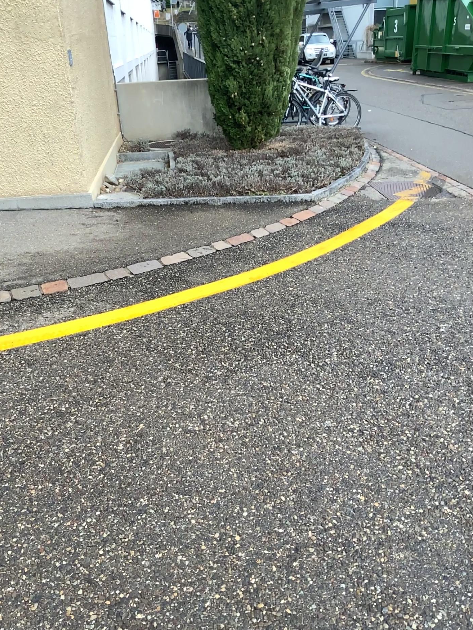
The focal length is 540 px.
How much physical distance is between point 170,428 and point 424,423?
3.46ft

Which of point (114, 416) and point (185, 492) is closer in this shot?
point (185, 492)

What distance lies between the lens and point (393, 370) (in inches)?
103

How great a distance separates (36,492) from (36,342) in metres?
1.10

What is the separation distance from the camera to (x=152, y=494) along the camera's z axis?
1.91 metres

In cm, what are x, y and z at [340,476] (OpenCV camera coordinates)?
(38, 60, 199)

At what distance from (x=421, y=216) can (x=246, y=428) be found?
3.26 metres

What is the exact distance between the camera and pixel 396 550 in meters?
1.70

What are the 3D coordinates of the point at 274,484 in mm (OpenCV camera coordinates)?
(138, 616, 1957)

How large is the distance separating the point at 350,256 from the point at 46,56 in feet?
9.73

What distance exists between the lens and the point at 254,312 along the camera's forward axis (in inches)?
125

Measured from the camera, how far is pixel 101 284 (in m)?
3.53

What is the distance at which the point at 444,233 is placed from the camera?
436 cm

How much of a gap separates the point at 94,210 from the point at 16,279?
148 cm

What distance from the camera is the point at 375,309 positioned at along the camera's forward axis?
3200mm

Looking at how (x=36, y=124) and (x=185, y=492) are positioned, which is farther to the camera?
(x=36, y=124)

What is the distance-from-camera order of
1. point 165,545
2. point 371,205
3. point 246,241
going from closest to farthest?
point 165,545 < point 246,241 < point 371,205

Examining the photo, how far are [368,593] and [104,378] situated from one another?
149 centimetres

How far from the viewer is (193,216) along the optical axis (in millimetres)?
4719

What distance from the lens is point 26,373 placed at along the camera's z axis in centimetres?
260

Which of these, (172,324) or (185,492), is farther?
(172,324)

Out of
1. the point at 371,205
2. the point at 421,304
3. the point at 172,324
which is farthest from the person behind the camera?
the point at 371,205

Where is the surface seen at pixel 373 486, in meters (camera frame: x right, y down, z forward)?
(0.49, 0.62, 1.94)
